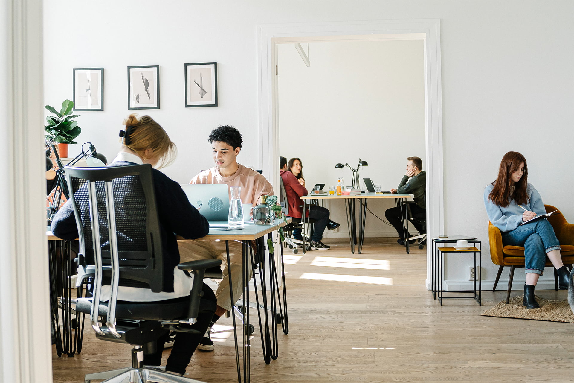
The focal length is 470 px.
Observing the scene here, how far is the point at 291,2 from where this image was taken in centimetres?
392

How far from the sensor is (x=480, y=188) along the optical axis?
12.7ft

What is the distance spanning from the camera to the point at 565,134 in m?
3.79

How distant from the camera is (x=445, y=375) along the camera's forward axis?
7.05 feet

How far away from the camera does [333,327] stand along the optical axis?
2910mm

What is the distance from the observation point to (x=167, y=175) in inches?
165

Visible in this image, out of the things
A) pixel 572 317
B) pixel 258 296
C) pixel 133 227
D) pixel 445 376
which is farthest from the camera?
pixel 258 296

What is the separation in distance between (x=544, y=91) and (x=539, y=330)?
198 cm

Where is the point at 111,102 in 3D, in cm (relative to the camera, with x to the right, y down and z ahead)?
(-154, -78, 414)

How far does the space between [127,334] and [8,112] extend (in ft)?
3.29

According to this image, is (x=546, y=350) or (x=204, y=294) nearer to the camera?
(x=204, y=294)

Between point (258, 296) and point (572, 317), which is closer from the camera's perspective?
point (572, 317)

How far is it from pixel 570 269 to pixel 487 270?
594 millimetres

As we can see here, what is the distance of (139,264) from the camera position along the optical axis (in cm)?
169

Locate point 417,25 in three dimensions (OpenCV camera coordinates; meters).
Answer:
(1.05, -1.34, 3.82)

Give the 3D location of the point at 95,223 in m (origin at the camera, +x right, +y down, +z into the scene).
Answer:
(-0.67, 0.11, 1.65)

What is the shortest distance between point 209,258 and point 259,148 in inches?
63.4

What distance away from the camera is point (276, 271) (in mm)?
4031

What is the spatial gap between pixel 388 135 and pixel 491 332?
15.8ft

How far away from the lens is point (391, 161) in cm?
730

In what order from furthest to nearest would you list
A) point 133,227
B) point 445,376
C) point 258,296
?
point 258,296 → point 445,376 → point 133,227

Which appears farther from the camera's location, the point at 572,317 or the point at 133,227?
the point at 572,317

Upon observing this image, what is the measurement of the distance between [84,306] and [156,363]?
1.32 ft
